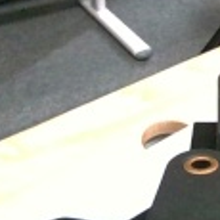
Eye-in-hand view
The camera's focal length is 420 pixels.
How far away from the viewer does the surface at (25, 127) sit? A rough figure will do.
About 4 feet
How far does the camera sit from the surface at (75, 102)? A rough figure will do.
About 5 feet
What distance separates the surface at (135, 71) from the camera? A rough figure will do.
About 5 feet
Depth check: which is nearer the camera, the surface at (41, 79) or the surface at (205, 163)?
The surface at (205, 163)
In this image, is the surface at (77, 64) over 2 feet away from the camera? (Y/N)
Y
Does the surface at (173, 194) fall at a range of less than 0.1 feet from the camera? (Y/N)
N
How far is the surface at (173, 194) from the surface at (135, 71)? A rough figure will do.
About 5 feet
